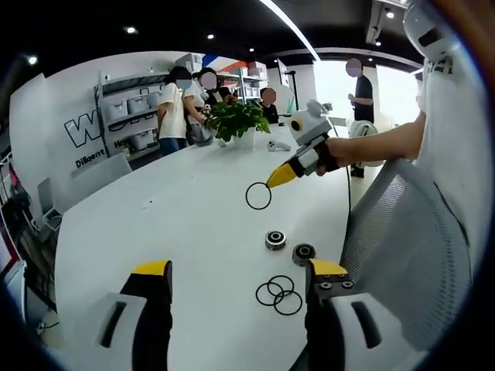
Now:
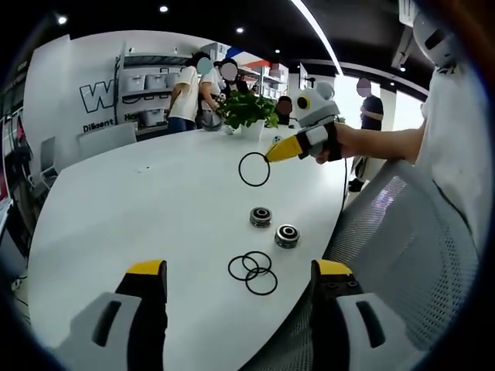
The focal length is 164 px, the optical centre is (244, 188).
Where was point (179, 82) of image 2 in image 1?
[162, 102]
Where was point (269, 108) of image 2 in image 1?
[257, 114]
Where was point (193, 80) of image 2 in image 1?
[176, 97]
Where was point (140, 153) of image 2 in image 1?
[139, 184]
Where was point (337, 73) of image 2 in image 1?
[314, 59]
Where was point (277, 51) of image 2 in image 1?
[251, 50]
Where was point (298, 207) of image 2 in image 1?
[307, 220]
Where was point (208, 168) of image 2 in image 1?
[211, 193]
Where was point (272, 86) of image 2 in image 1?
[253, 85]
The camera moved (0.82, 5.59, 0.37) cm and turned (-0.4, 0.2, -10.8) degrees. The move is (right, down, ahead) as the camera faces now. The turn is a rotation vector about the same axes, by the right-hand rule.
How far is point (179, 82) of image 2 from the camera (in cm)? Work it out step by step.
Same point in image 1: (162, 102)
Lens distortion: too large to triangulate
Depth ≈ 124.5 cm
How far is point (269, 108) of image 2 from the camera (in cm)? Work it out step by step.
Same point in image 1: (257, 114)
Lens distortion: too large to triangulate
Depth ≈ 85.9 cm
